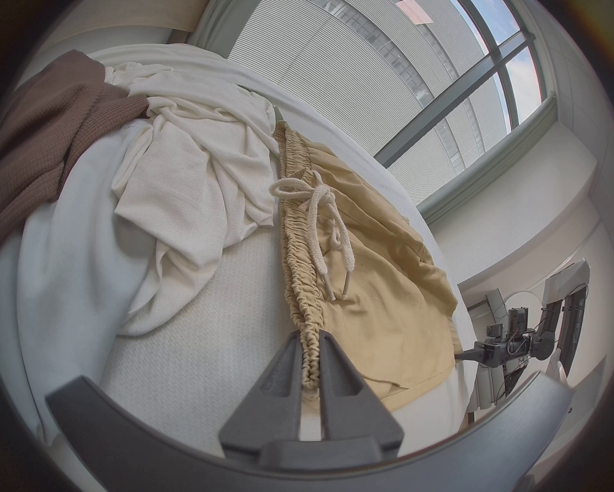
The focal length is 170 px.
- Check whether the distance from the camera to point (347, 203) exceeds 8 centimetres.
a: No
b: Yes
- b
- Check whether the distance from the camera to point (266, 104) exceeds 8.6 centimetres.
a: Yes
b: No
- a
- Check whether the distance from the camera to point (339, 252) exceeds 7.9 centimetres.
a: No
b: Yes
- b
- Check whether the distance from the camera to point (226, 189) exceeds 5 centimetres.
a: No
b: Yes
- b
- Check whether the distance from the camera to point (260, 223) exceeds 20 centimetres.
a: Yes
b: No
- b
